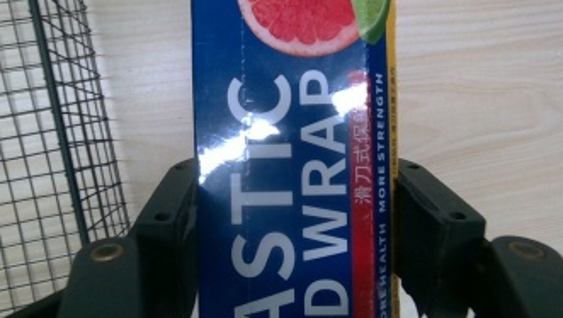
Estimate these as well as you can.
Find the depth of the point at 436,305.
Depth: 7 cm.
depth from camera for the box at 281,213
It's roughly 7 cm from the lens.
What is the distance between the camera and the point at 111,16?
Depth: 21 cm.
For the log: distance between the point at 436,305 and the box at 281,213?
Around 3 cm.
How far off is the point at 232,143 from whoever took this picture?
7 cm from the camera.
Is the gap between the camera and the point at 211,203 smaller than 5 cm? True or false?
false
